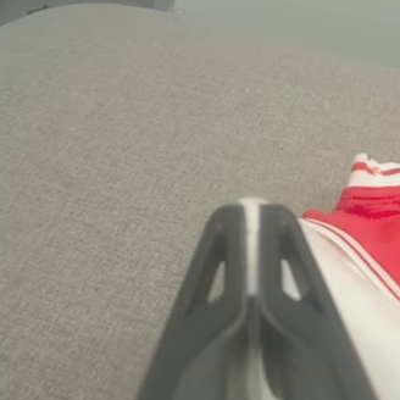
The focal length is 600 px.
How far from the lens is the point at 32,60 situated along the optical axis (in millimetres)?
376

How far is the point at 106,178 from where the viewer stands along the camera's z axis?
27.4cm

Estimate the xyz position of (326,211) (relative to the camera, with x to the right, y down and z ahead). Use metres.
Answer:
(0.056, 0.006, 0.265)

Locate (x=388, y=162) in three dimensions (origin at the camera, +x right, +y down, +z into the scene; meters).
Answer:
(0.097, -0.019, 0.301)

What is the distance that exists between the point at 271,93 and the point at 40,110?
0.130 metres

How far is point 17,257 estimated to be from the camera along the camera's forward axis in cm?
23.4

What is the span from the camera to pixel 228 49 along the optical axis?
411mm

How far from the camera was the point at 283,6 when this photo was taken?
0.746m

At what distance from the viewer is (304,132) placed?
0.320m

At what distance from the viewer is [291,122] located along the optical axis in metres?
0.328

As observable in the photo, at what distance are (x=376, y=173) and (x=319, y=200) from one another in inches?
1.15

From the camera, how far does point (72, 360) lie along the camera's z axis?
201mm

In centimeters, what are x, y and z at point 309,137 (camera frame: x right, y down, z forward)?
(5.8, -3.3, 31.6)

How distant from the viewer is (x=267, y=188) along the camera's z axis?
0.275 metres

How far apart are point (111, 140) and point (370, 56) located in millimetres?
524
